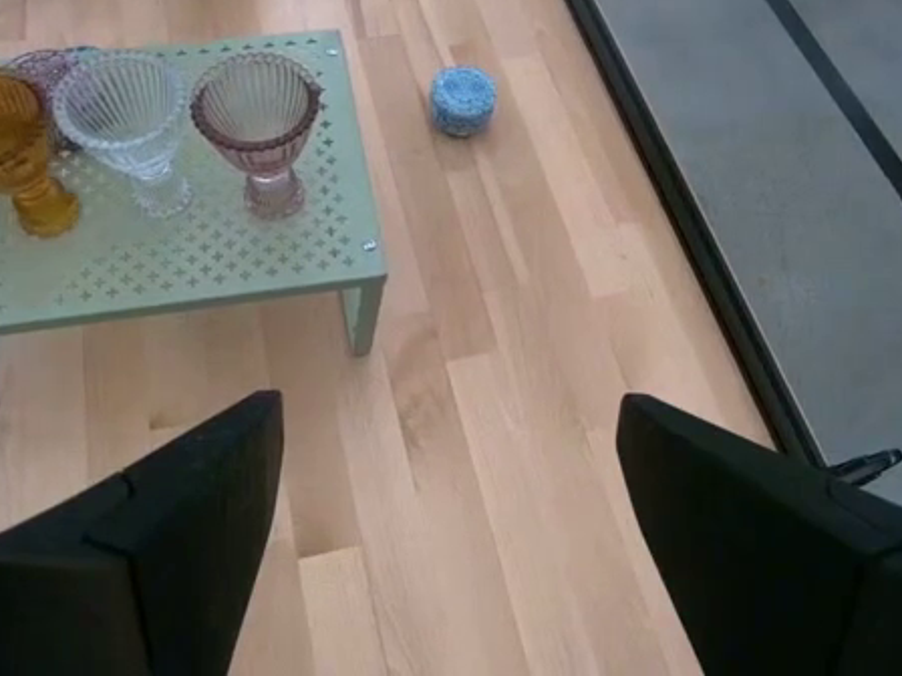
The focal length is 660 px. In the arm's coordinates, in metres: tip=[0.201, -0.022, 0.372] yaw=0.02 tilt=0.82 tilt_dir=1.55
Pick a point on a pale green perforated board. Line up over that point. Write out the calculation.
Pale green perforated board: at (158, 252)
Going straight down, the gripper lands at: (390, 586)
Error right in the image ≈ -0.151 m
Error up in the image ≈ 0.183 m
Image right, in the arm's axes = (cos(yaw), sin(yaw)) = (cos(0.02), sin(0.02)) = (1.000, 0.020)
Image up, in the arm's axes = (-sin(yaw), cos(yaw)) = (-0.020, 1.000)
Move = error right × image right + error up × image up = -0.151 × (1.000, 0.020) + 0.183 × (-0.020, 1.000) = (-0.155, 0.180) m
Target = tip + move = (0.201, -0.022) + (-0.155, 0.180) = (0.046, 0.158) m
Length of the move = √((-0.155)² + 0.180²) = 0.238 m
Lined up already (within 0.02 m)? 0.238 ≥ 0.02, so no
